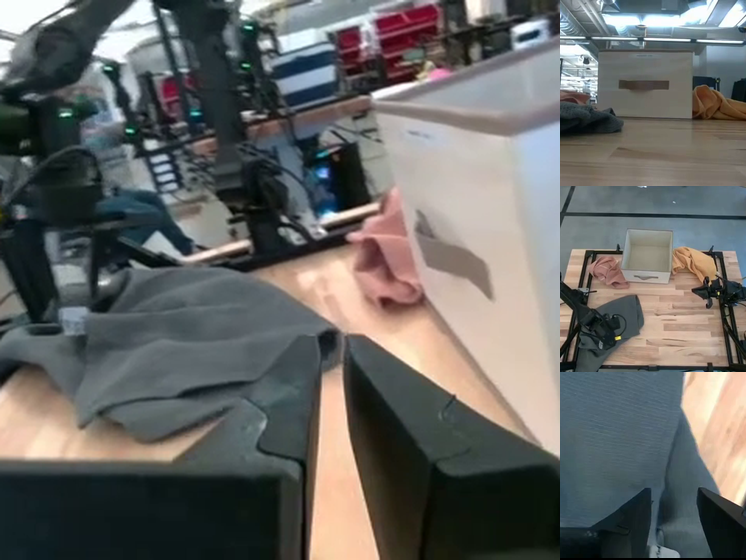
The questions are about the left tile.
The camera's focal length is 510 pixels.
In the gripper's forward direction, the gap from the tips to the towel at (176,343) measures 36.4cm.
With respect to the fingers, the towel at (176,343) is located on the left.
